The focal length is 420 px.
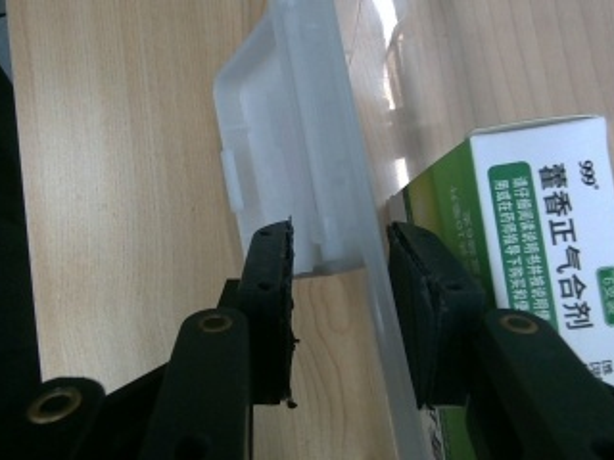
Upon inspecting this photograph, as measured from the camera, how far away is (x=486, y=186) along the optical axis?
0.293ft

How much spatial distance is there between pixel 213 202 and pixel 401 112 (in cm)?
9.3

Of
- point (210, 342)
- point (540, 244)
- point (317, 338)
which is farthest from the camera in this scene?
point (317, 338)

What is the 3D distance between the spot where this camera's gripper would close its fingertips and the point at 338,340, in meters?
0.08

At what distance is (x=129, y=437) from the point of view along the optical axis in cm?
6.1

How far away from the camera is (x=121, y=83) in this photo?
7.42 inches

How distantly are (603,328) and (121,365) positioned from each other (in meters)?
0.17

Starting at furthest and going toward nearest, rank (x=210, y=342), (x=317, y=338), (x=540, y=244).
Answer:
1. (x=317, y=338)
2. (x=540, y=244)
3. (x=210, y=342)

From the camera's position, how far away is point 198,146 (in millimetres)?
186

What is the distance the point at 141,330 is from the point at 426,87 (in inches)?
6.52

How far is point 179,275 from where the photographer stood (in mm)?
182

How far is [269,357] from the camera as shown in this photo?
2.98 inches

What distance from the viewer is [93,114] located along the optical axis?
18.7 centimetres

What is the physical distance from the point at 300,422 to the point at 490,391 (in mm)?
130

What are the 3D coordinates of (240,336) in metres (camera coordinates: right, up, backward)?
(-0.010, -0.017, -0.066)

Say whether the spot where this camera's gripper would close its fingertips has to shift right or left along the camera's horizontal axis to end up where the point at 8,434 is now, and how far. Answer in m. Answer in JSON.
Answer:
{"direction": "left", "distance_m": 0.044}

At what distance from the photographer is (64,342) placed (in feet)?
0.59

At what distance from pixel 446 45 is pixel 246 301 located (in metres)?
0.17

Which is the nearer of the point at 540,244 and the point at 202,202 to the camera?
the point at 540,244

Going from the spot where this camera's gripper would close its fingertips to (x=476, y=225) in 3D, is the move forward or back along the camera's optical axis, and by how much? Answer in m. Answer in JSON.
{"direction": "back", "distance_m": 0.019}

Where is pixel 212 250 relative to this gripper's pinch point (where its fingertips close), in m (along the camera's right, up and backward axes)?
(-0.050, -0.002, -0.070)

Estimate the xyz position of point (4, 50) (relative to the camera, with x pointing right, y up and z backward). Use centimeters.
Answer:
(-19.8, 11.8, -26.9)

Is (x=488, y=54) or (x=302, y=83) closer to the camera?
(x=302, y=83)

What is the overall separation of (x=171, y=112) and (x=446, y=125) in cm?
12.3

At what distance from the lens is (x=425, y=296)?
0.254ft

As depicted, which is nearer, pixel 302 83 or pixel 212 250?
pixel 302 83

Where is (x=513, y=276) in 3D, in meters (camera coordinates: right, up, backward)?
(0.043, -0.010, -0.088)
